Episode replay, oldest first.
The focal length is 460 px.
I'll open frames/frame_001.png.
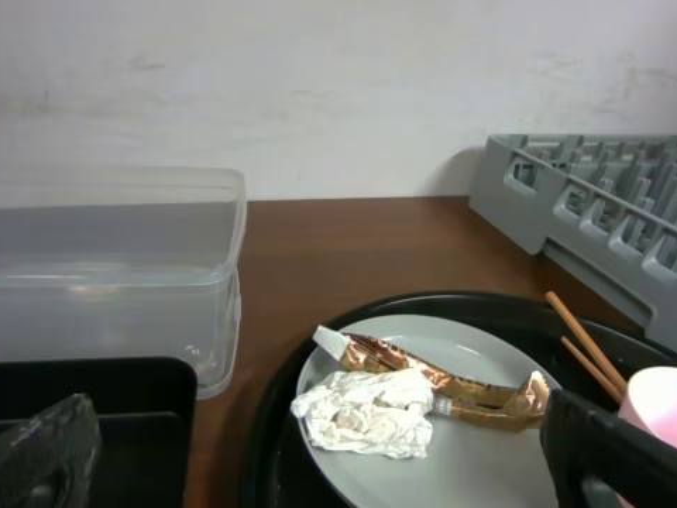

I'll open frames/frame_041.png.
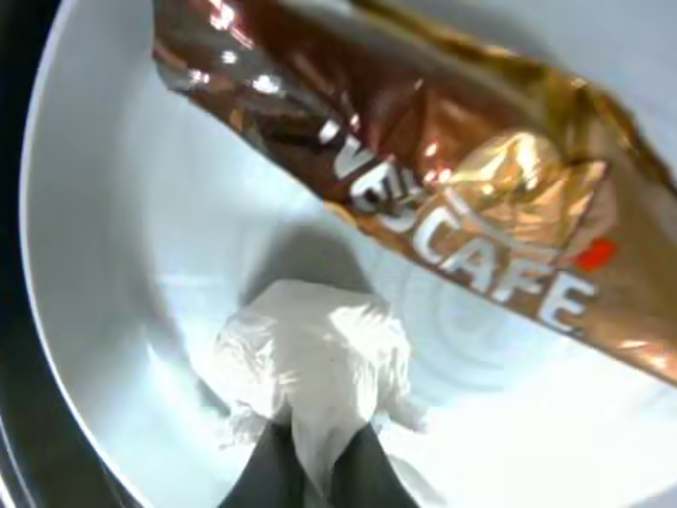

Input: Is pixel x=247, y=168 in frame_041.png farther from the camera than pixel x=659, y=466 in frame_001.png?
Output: Yes
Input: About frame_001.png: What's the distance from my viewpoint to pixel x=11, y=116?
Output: 0.509 m
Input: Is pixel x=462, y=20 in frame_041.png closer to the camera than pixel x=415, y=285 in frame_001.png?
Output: Yes
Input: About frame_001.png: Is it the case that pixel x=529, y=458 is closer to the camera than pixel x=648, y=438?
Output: No
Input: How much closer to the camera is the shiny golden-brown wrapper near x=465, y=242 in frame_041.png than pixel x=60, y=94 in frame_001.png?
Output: 0.418 m
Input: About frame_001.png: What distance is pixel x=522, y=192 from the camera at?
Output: 0.577 m
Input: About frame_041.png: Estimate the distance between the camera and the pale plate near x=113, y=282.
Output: 0.106 m
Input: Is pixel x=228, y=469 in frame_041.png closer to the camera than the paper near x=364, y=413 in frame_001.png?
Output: Yes
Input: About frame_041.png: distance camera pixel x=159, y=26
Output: 0.082 m
